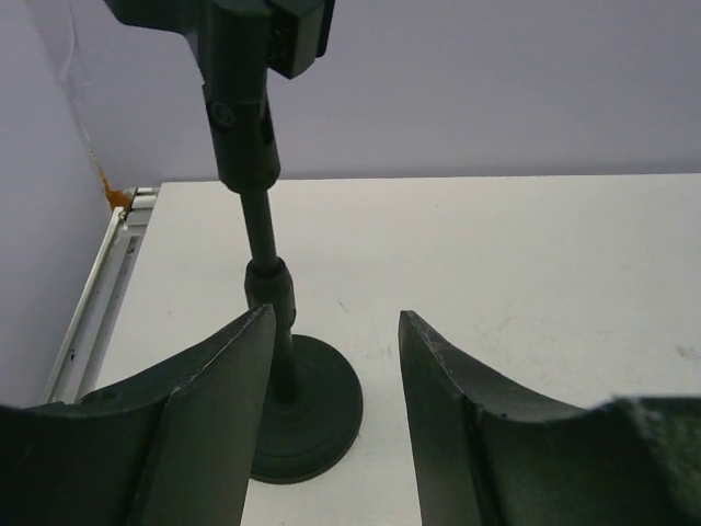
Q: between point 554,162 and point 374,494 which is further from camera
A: point 554,162
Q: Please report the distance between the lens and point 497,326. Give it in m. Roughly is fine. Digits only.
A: 0.37
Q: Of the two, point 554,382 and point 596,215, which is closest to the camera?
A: point 554,382
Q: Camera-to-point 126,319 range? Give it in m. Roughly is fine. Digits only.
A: 0.37
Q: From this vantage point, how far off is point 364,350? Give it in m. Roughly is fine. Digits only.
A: 0.35
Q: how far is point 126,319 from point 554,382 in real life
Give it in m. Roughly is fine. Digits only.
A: 0.36
